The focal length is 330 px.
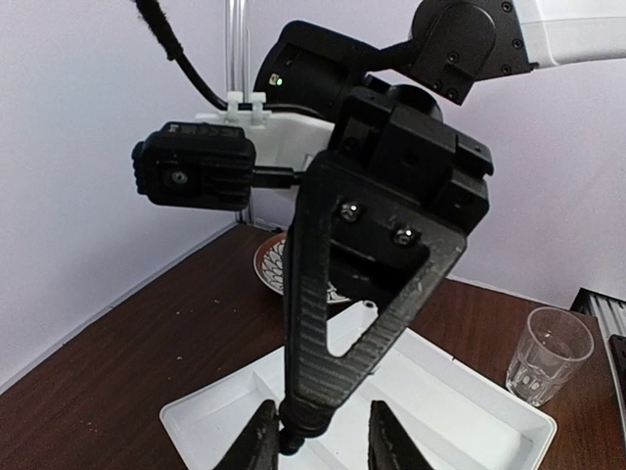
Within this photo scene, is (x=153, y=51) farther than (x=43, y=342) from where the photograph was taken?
Yes

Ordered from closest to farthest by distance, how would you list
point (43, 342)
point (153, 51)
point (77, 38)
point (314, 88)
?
point (314, 88), point (77, 38), point (43, 342), point (153, 51)

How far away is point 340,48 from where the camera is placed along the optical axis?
0.176m

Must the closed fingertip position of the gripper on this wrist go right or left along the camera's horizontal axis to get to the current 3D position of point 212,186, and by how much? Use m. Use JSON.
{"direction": "left", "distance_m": 0.048}

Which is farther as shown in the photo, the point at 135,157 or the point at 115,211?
the point at 115,211

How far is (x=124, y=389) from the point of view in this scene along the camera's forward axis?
30.4 centimetres

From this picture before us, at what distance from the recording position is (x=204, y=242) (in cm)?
61.8

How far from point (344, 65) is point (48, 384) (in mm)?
463

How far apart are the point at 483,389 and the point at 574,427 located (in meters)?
0.136

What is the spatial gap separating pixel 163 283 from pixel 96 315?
4.89 inches

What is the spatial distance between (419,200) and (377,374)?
0.910 feet

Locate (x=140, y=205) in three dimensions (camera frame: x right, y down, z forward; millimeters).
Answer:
(-292, -64, 475)

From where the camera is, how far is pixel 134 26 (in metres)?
0.365

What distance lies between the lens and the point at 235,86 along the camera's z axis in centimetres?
59.3

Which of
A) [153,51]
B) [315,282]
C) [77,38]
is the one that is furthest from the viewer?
[153,51]

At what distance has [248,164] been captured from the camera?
128mm

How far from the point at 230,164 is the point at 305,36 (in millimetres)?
110

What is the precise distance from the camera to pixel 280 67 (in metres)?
0.181

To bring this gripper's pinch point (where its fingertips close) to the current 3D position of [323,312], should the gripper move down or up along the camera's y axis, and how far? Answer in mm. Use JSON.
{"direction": "up", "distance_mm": 33}

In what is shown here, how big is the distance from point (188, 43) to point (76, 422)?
0.585m

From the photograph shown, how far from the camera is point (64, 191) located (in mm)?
347

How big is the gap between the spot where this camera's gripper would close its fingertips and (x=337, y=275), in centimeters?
5.8

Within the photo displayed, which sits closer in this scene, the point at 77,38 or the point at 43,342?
the point at 77,38

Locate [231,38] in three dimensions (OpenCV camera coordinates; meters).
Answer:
(-0.177, -0.405, 0.546)

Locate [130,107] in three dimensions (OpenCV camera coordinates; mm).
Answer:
(-288, -208, 411)

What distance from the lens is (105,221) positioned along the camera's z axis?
0.420 m

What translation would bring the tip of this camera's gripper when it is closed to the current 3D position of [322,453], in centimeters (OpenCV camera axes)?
(0.0, 12.9, 15.6)
